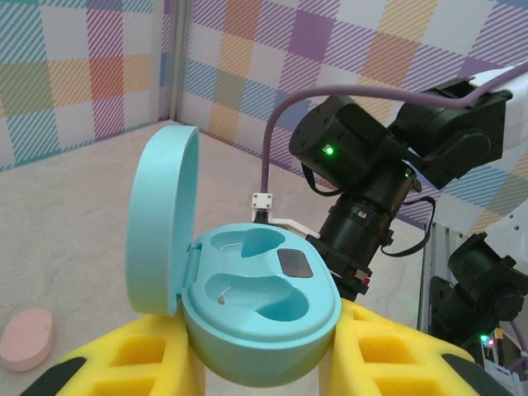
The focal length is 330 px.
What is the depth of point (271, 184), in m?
0.727
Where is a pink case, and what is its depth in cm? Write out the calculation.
Position in the image: (25, 340)
Opposite edges: (26, 309), (26, 370)
Apparent size = 370 - 309 = 61 px
Real size: about 6.0 cm
Distance = focal length * real size / apparent size = 330 * 6.0 / 61 = 32.5 cm
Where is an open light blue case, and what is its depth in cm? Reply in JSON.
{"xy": [264, 326], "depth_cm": 6.5}
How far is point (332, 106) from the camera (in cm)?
27.6
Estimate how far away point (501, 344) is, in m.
0.474
